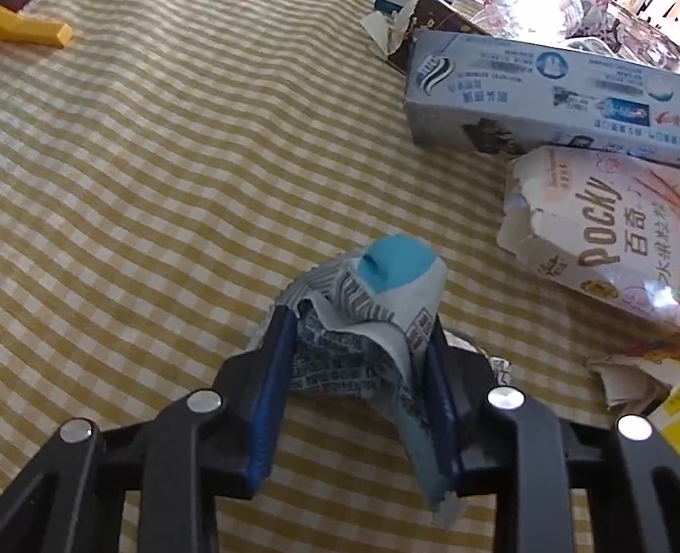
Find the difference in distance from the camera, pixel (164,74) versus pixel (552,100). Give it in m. 0.042 meters more distance.
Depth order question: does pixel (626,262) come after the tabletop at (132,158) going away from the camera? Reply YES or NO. NO
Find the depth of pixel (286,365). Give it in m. 0.100 meters.
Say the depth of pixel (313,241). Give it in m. I'd say 0.162 meters.
